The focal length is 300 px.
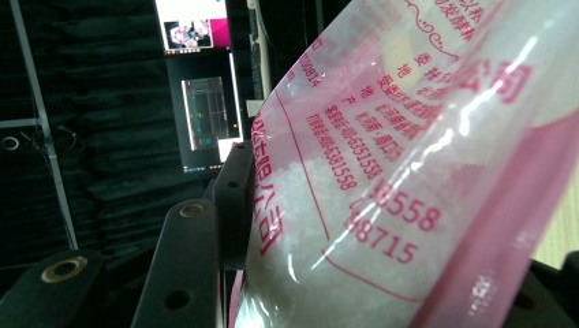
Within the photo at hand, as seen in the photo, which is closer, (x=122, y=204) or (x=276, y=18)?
(x=276, y=18)

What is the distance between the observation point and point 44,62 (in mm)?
2115

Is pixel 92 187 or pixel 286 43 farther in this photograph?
pixel 92 187

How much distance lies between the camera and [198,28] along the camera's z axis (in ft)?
6.156

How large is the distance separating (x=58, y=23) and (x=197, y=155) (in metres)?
1.431

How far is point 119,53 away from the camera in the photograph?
2.142 metres

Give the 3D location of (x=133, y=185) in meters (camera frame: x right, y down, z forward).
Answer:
(-1.193, 0.160, 2.254)

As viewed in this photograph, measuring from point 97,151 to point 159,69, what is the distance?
771 millimetres

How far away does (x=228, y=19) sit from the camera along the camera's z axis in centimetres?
186.4

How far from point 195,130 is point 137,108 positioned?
66.0cm

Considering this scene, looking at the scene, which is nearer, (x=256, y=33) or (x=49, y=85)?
(x=256, y=33)

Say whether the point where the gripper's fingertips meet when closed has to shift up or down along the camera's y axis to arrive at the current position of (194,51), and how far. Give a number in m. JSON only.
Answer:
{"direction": "up", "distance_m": 0.727}

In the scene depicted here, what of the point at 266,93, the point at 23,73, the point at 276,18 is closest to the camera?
the point at 276,18

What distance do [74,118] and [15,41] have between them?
0.623 m

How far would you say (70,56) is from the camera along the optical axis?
2.126m

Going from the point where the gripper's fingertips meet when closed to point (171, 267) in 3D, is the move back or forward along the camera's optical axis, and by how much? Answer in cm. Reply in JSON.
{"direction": "back", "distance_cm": 5.6}

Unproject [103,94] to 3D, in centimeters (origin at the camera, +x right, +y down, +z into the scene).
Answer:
(-137.2, -51.0, 216.8)

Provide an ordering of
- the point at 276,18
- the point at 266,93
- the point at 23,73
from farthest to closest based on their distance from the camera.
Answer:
the point at 23,73 > the point at 266,93 > the point at 276,18

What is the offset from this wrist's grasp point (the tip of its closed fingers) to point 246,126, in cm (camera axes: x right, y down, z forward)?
(-28.1, -24.7, 177.0)

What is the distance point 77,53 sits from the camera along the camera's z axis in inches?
83.67

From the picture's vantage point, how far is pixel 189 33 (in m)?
1.877

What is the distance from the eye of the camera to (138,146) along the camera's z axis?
2.227 meters

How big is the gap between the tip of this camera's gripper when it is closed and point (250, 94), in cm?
185.7

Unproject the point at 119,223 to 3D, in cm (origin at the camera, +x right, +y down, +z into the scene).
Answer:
(-131.3, 45.8, 227.8)

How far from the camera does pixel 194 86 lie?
185.0 cm

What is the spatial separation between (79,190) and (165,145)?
29.16 inches

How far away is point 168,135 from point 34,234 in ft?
4.189
